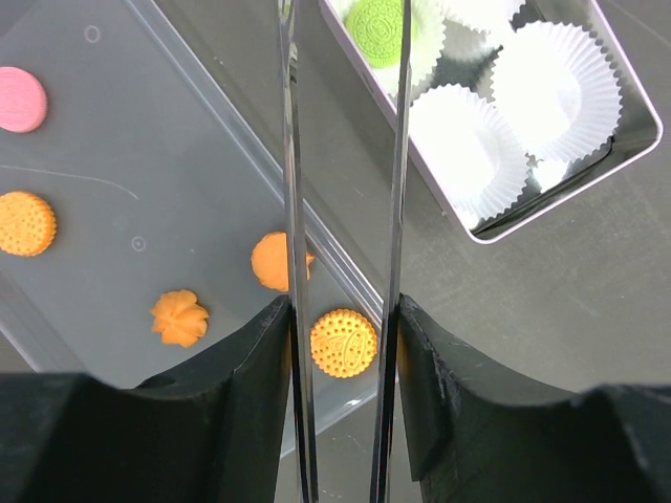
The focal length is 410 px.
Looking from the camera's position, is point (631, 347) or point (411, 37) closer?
point (411, 37)

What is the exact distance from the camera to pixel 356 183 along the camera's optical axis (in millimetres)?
281

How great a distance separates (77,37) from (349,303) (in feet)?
0.882

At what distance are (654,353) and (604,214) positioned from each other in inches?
4.06

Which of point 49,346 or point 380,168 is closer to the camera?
point 380,168

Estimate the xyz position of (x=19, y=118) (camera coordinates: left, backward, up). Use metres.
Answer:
(0.231, -0.291, 0.096)

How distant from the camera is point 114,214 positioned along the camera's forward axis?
302mm

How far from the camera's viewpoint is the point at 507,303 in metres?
0.282

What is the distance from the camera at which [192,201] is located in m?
0.294

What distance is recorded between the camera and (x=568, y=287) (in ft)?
0.906

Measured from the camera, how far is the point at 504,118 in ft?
0.776

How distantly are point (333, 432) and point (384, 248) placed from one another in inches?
5.72

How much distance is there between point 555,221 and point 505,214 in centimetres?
3.4

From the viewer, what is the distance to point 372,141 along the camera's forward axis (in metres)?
0.276

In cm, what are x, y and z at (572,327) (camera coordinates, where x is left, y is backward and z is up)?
(-16.0, -28.0, -5.2)

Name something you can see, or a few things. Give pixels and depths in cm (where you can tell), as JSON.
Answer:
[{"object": "green cookie", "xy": [381, 29], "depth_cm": 24.9}, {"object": "clear tray", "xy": [106, 168]}]

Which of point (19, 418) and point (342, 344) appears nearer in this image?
point (19, 418)

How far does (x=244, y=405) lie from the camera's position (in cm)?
7.8
